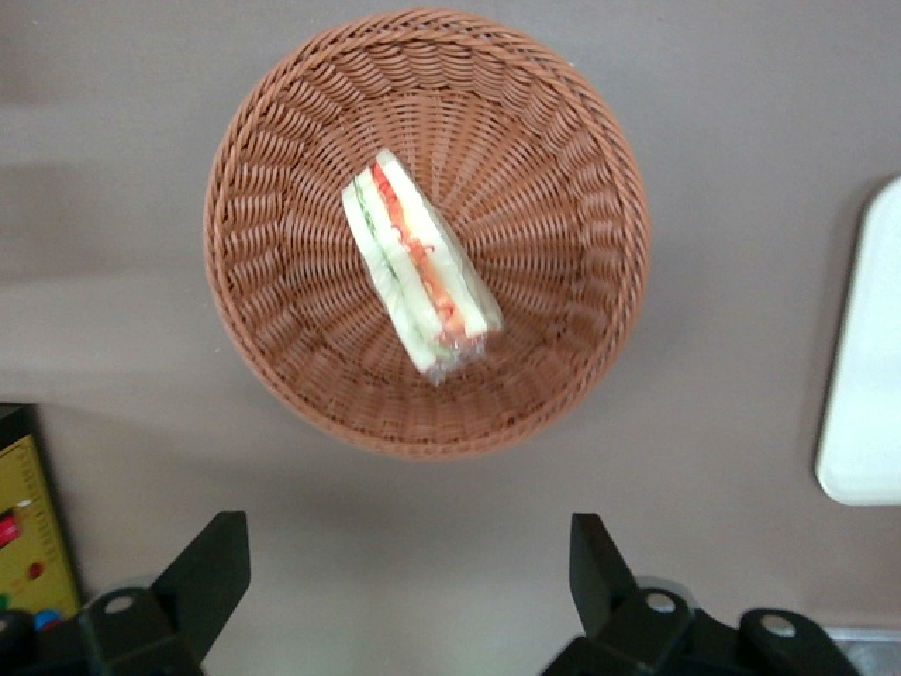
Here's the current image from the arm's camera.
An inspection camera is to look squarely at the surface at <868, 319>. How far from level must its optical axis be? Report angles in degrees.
About 85°.
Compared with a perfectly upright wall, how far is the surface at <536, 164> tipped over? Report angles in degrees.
About 79°.
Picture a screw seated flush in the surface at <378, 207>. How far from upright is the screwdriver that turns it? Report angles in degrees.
About 46°.
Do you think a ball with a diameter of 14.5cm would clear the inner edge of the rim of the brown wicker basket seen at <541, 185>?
Yes.
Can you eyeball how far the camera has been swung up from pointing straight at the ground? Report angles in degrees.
About 19°.
